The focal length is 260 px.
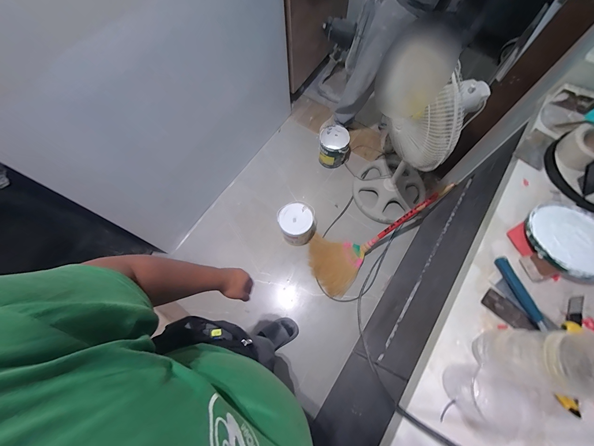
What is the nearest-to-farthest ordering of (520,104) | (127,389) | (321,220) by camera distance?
(127,389)
(520,104)
(321,220)

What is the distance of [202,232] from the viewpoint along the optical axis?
1509 mm

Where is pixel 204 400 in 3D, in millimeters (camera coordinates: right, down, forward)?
(-78, 149, 218)

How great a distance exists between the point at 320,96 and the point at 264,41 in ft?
2.361

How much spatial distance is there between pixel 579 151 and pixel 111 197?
4.775ft

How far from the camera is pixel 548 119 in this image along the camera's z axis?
2.302ft

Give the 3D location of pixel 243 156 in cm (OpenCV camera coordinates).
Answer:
(-31.7, -39.2, 153.5)

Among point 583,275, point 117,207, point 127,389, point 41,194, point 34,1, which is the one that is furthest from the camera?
point 117,207

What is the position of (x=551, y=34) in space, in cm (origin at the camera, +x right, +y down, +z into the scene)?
(81.8, -60.7, 83.6)

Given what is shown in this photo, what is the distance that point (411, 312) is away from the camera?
808 millimetres

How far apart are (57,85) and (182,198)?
0.727m

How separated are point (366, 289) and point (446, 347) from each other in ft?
2.905

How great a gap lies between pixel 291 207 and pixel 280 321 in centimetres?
57.0

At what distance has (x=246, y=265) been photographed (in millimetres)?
1447

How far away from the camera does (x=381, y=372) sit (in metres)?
0.738

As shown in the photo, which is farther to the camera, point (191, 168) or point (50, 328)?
point (191, 168)

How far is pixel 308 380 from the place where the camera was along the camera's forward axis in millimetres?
1208

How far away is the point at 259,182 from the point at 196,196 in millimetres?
404

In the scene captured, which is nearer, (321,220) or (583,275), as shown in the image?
(583,275)

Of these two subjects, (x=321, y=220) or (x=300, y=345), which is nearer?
(x=300, y=345)

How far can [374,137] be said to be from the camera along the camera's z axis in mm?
1769

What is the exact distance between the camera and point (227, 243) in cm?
150.0

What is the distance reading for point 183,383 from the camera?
0.218 metres
